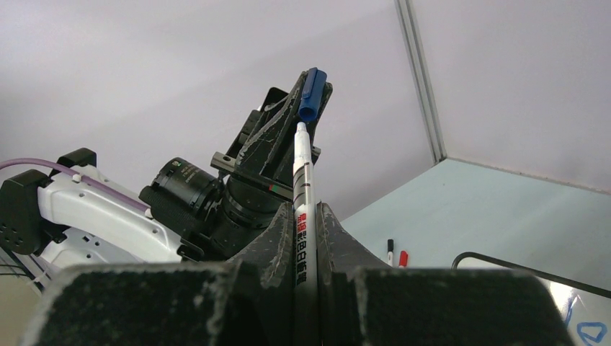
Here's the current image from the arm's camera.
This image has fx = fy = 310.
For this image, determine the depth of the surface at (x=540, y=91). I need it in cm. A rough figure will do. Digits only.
61
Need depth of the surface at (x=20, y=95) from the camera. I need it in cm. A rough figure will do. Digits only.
57
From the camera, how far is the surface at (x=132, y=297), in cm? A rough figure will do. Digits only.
3
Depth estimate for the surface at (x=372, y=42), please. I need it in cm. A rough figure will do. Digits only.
81
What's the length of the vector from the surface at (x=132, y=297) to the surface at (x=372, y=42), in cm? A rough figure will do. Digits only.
88
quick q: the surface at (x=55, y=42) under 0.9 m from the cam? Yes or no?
Yes.
